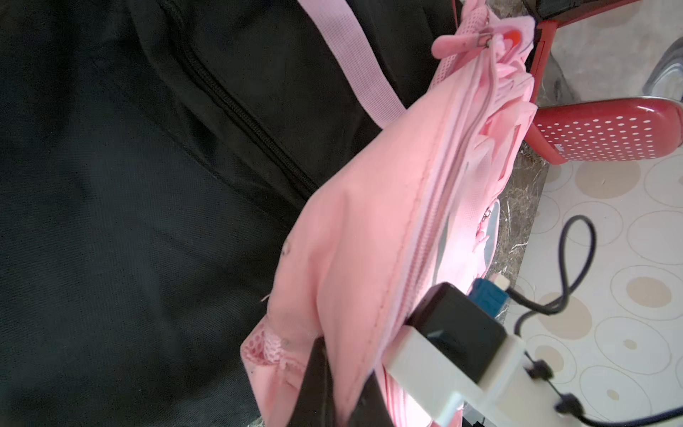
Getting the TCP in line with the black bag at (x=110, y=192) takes 126 mm left and 38 mm up.
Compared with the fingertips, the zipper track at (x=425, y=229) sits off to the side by 28 mm right.
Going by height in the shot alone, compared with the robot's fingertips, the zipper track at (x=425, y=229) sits higher.
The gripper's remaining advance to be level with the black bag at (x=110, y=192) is 60 mm.
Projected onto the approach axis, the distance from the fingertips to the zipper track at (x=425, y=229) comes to 5 mm.
